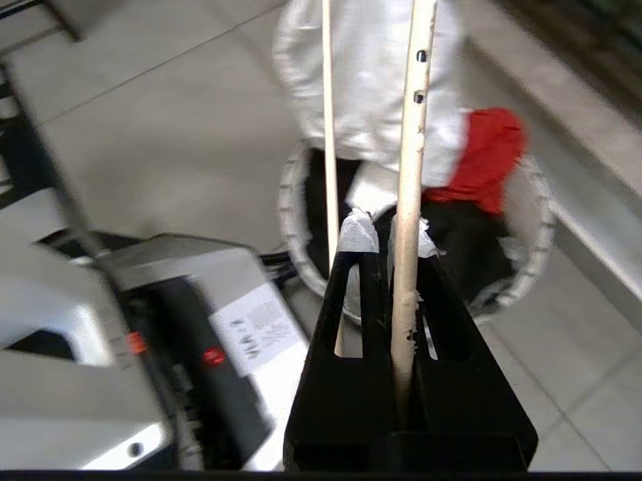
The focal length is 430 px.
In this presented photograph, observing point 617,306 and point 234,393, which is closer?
point 234,393

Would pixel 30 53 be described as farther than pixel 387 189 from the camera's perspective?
Yes

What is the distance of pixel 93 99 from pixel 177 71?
21.6 cm

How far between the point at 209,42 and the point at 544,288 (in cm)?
102.8

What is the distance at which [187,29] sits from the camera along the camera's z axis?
1.190m

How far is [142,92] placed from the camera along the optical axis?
1114 mm

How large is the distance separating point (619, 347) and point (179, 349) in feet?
2.674

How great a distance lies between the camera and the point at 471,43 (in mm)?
786

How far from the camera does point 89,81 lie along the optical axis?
3.713 feet

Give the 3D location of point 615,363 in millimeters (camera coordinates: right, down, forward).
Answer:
(576, 240, 809)

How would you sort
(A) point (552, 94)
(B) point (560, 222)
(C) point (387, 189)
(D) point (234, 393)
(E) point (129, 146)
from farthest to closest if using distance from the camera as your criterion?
(E) point (129, 146)
(B) point (560, 222)
(A) point (552, 94)
(D) point (234, 393)
(C) point (387, 189)

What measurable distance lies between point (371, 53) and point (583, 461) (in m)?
0.800

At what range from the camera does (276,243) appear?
94.9cm

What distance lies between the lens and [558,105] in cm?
71.4

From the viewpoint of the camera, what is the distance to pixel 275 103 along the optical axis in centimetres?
108.8

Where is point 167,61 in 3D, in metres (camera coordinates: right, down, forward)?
(-0.397, -0.466, 1.149)

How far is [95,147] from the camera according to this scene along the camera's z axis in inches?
41.63
